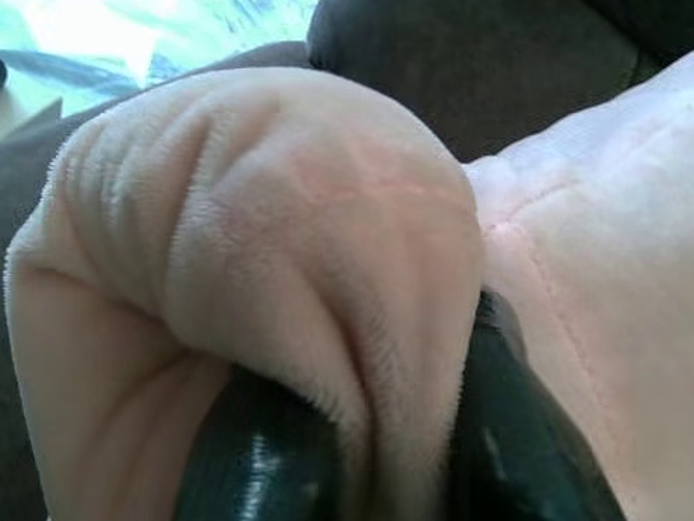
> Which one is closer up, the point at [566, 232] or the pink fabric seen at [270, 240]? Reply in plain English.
The pink fabric seen at [270, 240] is nearer the lens.
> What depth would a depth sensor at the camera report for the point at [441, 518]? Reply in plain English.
6.1 centimeters, roughly.
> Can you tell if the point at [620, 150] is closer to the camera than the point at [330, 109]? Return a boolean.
False
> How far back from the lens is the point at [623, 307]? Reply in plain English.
Roughly 10.4 centimeters from the viewpoint.
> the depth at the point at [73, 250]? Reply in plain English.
Somewhere near 8.8 centimeters.
